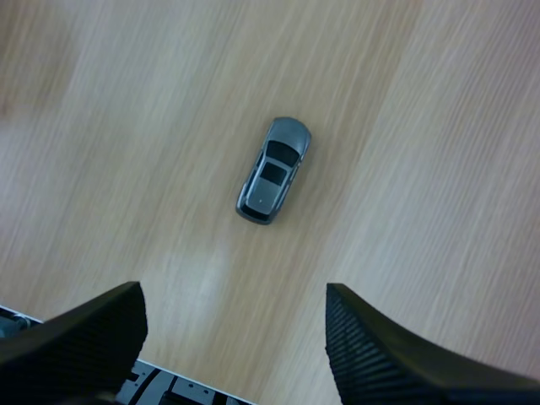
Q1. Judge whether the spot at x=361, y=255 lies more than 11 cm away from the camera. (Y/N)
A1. Y.

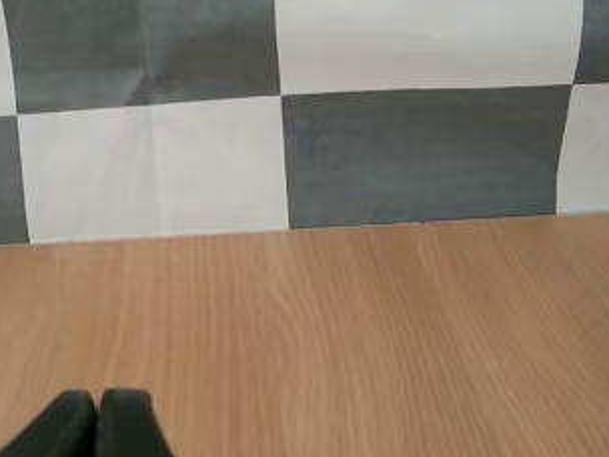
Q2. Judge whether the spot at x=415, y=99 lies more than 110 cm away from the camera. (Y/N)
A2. N.

